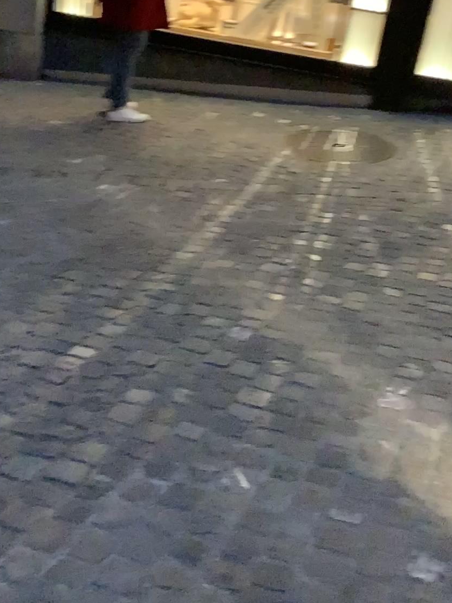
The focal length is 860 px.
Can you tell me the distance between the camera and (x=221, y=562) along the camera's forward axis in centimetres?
194

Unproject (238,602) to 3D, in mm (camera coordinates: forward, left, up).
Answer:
(1825, -26, -626)

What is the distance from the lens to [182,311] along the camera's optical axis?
3185 mm

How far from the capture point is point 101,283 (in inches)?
133

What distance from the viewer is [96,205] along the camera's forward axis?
4.24m

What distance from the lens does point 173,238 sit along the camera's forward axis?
3.90 m

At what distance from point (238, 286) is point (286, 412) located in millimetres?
948

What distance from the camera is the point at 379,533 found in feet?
6.75

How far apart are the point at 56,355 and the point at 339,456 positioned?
1012 millimetres

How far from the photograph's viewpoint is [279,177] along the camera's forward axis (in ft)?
16.2

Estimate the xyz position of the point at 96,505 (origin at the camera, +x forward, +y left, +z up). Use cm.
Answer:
(210, 31, -49)

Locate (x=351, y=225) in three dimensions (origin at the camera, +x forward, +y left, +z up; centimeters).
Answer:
(421, -62, 37)

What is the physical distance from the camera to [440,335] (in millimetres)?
3098

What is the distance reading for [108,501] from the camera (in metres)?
2.12
